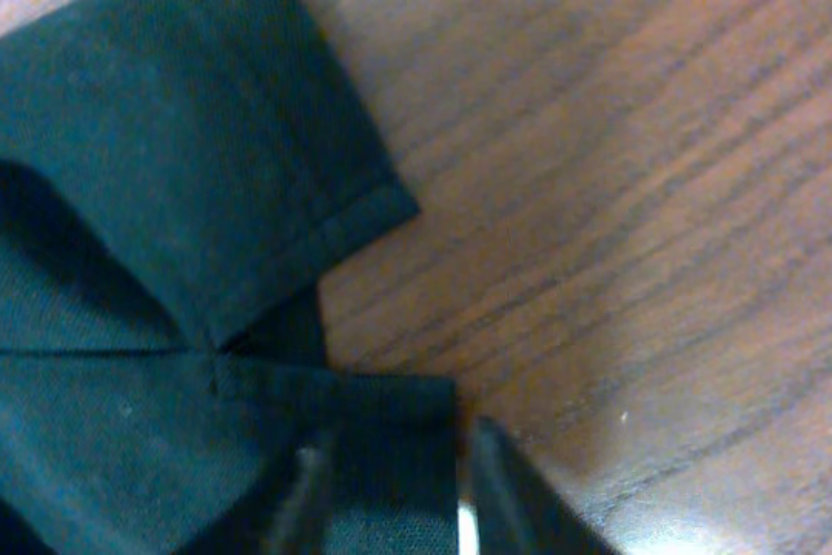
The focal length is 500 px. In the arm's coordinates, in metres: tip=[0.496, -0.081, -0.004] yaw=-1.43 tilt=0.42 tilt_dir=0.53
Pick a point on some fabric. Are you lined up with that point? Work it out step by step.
Fabric: pixel (154, 176)
Spot straight below the gripper: (402, 456)
Gap right in the picture ≈ -0.049 m
Gap up in the picture ≈ 0.054 m
Picture right, in the arm's axes = (cos(yaw), sin(yaw)) = (cos(-1.43), sin(-1.43)) = (0.140, -0.990)
Picture up, in the arm's axes = (-sin(yaw), cos(yaw)) = (0.990, 0.140)
Move = gap right × picture right + gap up × picture up = -0.049 × (0.140, -0.990) + 0.054 × (0.990, 0.140) = (0.047, 0.056) m
Goal = tip + move = (0.496, -0.081) + (0.047, 0.056) = (0.543, -0.025) m
Length of the move = √(0.047² + 0.056²) = 0.073 m
Lined up (within 0.02 m)? 0.073 ≥ 0.02, so no
